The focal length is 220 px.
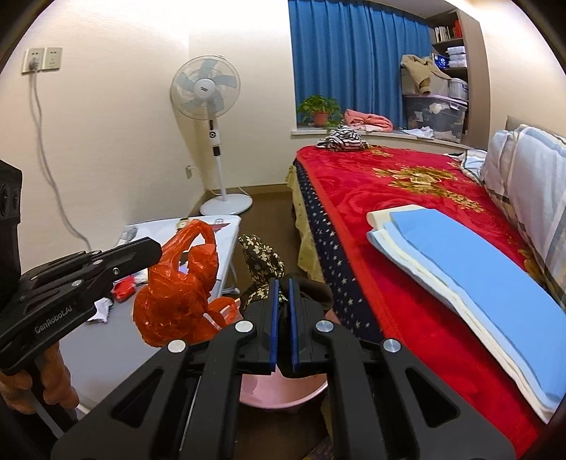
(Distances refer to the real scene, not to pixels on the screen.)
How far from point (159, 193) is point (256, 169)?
2.777 feet

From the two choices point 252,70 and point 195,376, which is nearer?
point 195,376

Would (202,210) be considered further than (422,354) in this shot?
Yes

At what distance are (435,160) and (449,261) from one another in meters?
0.980

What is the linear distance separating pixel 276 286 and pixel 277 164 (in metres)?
1.642

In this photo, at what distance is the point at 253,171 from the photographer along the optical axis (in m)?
1.663

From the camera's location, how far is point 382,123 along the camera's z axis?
4.912 ft

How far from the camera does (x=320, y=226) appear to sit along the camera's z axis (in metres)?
0.481

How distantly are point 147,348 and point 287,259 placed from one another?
837mm

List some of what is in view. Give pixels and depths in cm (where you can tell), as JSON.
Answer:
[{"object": "dark flowered cloth", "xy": [261, 262], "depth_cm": 14.2}, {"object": "bed", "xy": [399, 198], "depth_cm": 46.5}, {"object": "orange bag", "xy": [180, 283], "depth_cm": 14.3}, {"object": "folded blue sheet", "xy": [477, 269]}]

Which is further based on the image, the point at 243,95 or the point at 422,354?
the point at 243,95

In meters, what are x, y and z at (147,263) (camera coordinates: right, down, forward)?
(-0.092, 0.021, 0.127)

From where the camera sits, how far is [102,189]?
56.2 centimetres

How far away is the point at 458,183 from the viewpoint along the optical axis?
0.601 meters

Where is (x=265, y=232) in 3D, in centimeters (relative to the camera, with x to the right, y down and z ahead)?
(-10.8, -0.1, 130.8)

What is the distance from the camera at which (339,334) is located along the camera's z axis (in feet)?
0.244

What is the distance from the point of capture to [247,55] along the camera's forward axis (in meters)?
1.184

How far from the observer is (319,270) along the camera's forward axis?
48.5cm
